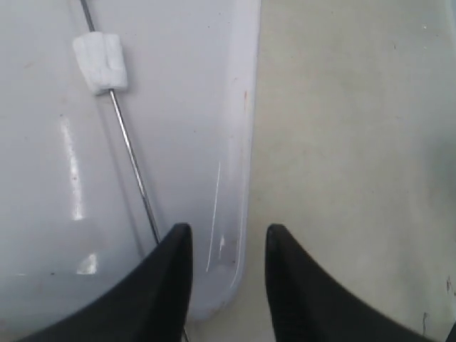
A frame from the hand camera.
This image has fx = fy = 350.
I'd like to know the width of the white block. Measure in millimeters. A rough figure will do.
20 mm

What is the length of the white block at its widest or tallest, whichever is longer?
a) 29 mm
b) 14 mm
a

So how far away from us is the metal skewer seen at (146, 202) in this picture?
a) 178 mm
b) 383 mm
a

